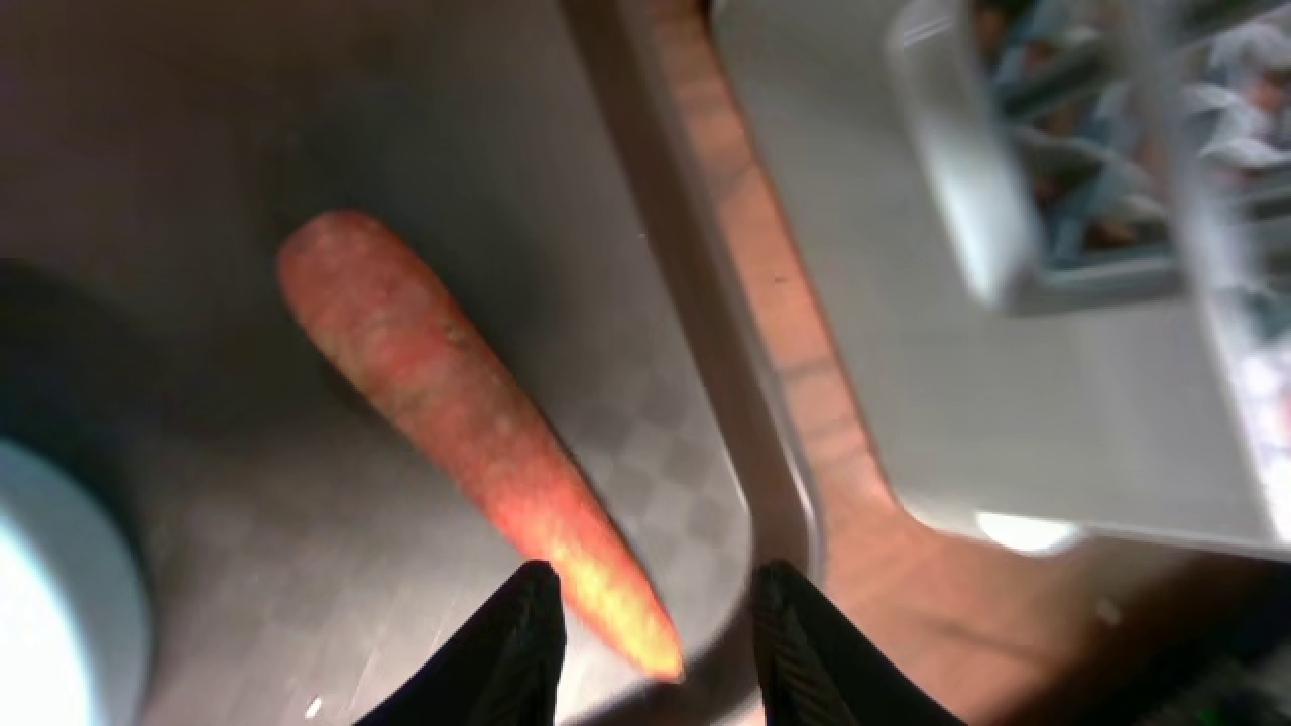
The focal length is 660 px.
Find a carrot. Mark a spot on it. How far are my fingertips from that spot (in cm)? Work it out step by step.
Where the fingertips would meet: pixel (643, 595), depth ≈ 9.5 cm
Carrot: pixel (384, 321), depth ≈ 13.0 cm
Ahead = object depth - fingertip depth = 13.0 - 9.5 = 3.5 cm
Right of the fingertips ≈ -5.2 cm
Down from the fingertips ≈ -4.2 cm
Total distance = √(ahead² + right² + down²) = √(3.5² + (-5.2)² + (-4.2)²) = 7.5 cm
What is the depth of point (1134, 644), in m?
0.223
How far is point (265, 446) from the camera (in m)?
0.148
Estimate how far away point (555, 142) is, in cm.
16.6
